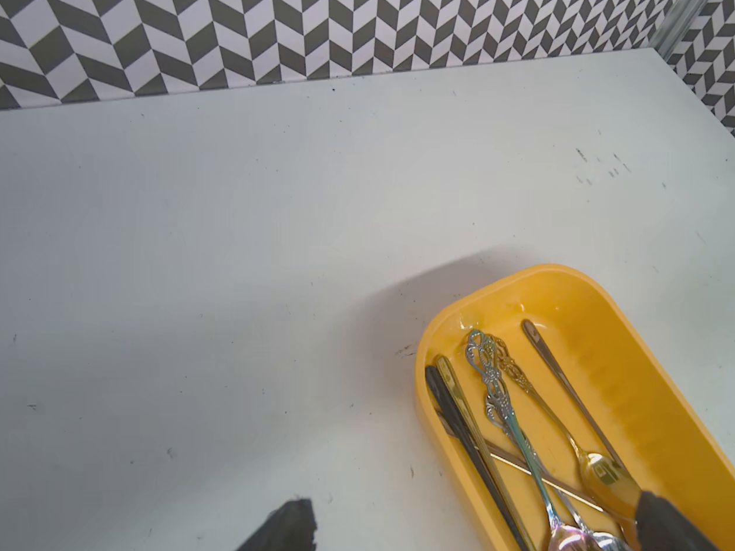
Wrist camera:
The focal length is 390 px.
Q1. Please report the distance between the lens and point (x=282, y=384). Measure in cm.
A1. 29.2 cm

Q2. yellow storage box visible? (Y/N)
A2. Y

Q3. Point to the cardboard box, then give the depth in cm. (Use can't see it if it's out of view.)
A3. can't see it

